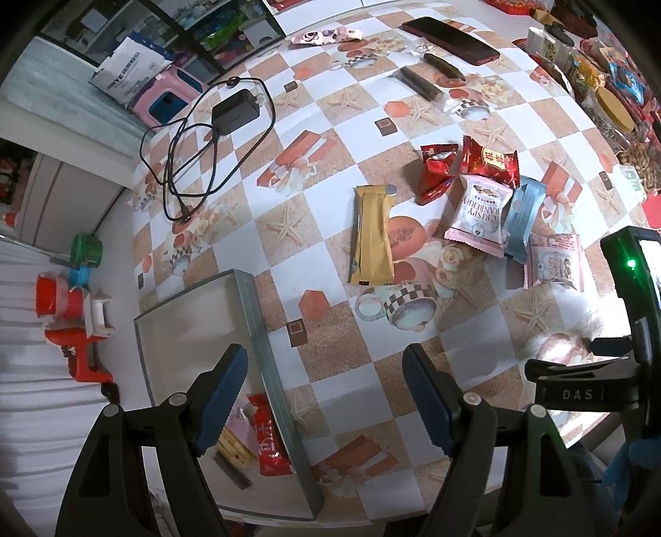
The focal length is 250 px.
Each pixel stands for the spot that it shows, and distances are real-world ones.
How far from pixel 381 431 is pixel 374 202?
8.47 inches

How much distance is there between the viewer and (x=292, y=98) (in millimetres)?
285

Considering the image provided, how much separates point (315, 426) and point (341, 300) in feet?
0.43

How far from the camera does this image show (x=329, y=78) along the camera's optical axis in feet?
0.89

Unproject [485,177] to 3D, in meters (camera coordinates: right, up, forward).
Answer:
(0.152, 0.098, 0.191)

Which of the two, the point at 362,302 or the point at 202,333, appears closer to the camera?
the point at 362,302

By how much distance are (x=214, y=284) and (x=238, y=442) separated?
0.18 m

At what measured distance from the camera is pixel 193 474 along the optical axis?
0.04 metres

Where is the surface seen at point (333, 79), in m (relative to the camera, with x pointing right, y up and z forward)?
(0.012, 0.280, 0.269)

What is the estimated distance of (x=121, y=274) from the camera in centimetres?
124.5

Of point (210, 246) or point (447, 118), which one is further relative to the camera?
point (210, 246)

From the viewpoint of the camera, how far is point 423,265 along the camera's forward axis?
0.21 m

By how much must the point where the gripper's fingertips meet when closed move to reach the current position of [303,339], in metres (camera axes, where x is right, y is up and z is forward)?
(-0.020, -0.021, 0.111)

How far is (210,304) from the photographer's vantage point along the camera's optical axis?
27.9 cm

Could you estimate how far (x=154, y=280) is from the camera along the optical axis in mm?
323

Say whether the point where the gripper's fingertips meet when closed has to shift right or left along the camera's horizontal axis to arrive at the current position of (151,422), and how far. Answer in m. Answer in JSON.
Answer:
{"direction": "left", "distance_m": 0.056}

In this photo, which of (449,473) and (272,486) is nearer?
(449,473)

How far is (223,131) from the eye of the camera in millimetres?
306

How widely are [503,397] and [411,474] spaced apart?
11.7cm

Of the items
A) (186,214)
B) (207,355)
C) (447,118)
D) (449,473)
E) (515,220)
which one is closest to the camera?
(449,473)

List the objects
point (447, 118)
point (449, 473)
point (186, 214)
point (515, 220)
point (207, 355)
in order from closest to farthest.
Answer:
1. point (449, 473)
2. point (515, 220)
3. point (447, 118)
4. point (207, 355)
5. point (186, 214)

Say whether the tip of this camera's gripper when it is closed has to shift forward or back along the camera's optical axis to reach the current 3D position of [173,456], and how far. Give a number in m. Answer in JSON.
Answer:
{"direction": "back", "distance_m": 0.085}

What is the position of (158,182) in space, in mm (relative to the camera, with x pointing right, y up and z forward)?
(-294, 175, 353)

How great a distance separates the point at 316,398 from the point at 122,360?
5.356 ft

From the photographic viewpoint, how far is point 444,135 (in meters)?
0.22

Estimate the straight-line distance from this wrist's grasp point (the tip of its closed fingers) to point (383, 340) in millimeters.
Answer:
104

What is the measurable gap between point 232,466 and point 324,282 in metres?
0.26
